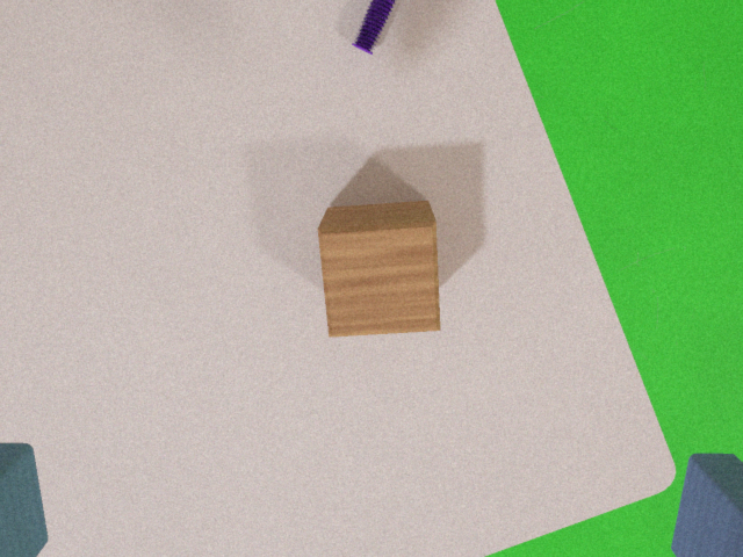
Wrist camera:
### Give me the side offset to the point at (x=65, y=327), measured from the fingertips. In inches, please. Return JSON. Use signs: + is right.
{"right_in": -4.7}

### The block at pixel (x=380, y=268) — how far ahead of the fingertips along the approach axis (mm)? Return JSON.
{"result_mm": 94}

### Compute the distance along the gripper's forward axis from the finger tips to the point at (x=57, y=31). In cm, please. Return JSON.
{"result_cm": 13.3}

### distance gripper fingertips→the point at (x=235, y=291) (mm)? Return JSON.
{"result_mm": 143}

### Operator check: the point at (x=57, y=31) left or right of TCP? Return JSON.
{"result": "left"}

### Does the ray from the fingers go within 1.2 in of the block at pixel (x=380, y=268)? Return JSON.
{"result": true}

